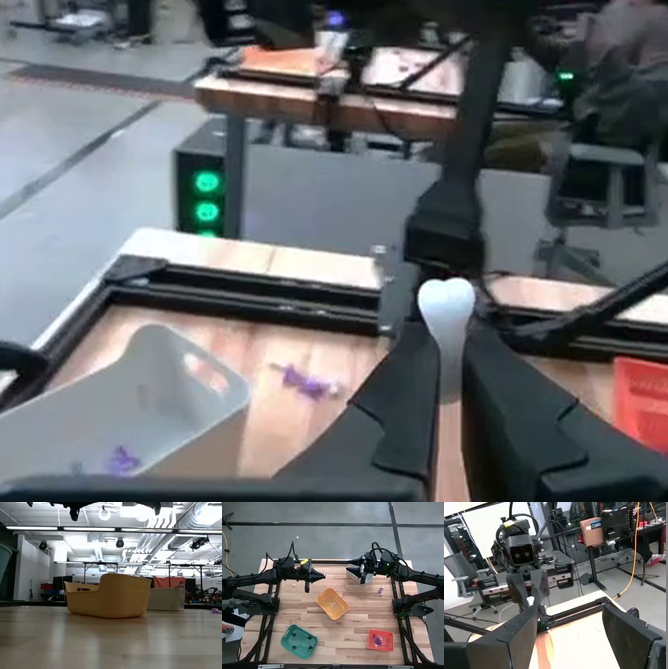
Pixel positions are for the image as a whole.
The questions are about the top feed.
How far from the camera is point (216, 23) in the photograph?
294 mm

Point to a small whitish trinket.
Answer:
[444,308]

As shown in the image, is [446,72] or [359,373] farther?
[446,72]

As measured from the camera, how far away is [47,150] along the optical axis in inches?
136.22

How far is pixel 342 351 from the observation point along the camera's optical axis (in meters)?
0.66

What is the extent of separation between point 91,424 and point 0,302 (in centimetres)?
195.6

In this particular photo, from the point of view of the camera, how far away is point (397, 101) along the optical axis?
170.5 cm

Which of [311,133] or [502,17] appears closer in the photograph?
[502,17]

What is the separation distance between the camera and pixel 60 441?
1.621 feet

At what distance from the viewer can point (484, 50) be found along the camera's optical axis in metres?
0.59

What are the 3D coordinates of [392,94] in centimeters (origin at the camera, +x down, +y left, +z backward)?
(-45.3, -17.2, -175.3)

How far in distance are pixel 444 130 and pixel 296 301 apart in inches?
41.34

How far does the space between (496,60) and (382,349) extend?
0.33 m

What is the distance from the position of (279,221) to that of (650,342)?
113.4cm

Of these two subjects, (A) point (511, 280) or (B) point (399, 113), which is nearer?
(A) point (511, 280)

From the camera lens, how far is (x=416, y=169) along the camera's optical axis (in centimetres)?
156.8

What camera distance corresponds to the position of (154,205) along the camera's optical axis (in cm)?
299.2

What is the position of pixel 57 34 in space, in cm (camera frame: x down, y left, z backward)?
(-193.2, 245.4, -565.3)
